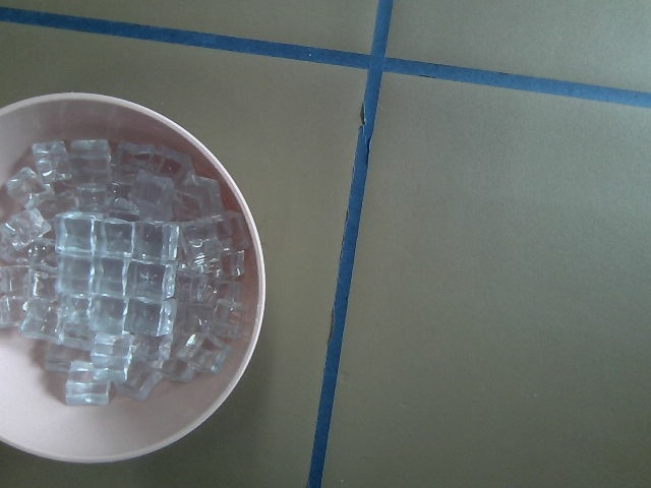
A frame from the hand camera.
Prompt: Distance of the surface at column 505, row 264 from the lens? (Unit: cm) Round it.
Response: Approximately 34 centimetres.

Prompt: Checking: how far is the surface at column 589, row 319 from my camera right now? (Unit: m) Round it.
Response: Approximately 0.34 metres.

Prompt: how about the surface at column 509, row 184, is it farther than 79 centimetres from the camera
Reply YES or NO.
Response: NO

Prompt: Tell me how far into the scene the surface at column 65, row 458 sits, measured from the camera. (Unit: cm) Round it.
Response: Looks like 26 centimetres.

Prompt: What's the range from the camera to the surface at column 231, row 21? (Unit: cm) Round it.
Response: It's 33 centimetres away.

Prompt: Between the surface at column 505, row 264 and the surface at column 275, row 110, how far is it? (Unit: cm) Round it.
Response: roughly 20 centimetres

